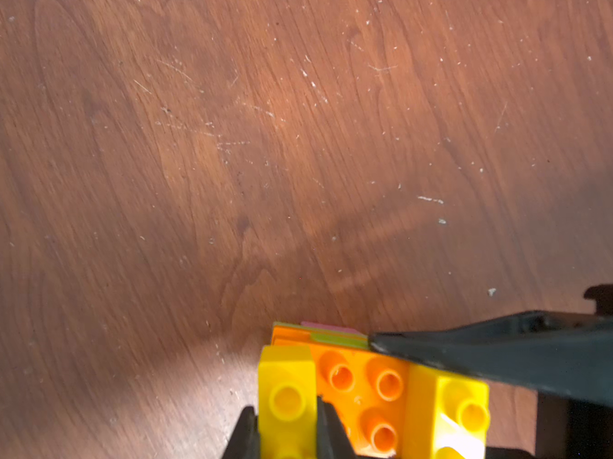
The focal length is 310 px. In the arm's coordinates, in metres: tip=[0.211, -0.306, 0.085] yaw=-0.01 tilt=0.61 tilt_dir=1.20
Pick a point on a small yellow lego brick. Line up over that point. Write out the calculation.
Small yellow lego brick: at (288, 381)
Going straight down, the gripper lands at: (257, 353)
Offset right in the image: about -0.005 m (as if seen from straight overhead; perspective puts the point's pixel right of the landing spot)
Offset up in the image: about 0.016 m (as if seen from straight overhead; perspective puts the point's pixel below the landing spot)
Image right, in the arm's axes = (cos(yaw), sin(yaw)) = (cos(-0.01), sin(-0.01)) = (1.000, -0.010)
Image up, in the arm's axes = (-sin(yaw), cos(yaw)) = (0.010, 1.000)
Move = offset right * image right + offset up * image up = -0.005 * (1.000, -0.010) + 0.016 * (0.010, 1.000) = (-0.005, 0.016) m
Target = tip + move = (0.211, -0.306) + (-0.005, 0.016) = (0.206, -0.290) m
Length of the move = sqrt((-0.005)^2 + 0.016^2) = 0.017 m
Already lined up (within 0.02 m)? 0.017 < 0.02, so yes
